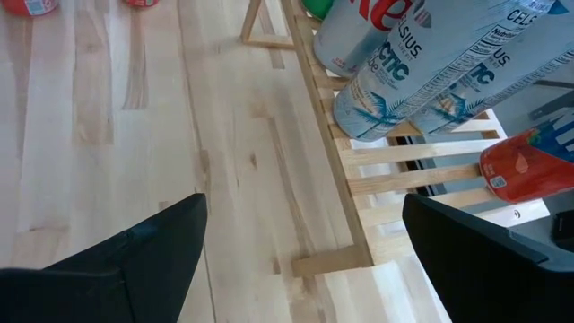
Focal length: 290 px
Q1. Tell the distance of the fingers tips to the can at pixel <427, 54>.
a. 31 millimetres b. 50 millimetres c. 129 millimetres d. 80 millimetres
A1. c

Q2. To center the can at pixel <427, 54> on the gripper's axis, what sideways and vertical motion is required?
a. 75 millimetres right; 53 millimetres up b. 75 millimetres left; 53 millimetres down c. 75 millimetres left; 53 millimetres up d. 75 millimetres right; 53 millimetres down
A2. a

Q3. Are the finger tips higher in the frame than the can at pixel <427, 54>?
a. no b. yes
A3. a

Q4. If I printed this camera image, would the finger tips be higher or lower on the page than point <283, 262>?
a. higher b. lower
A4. a

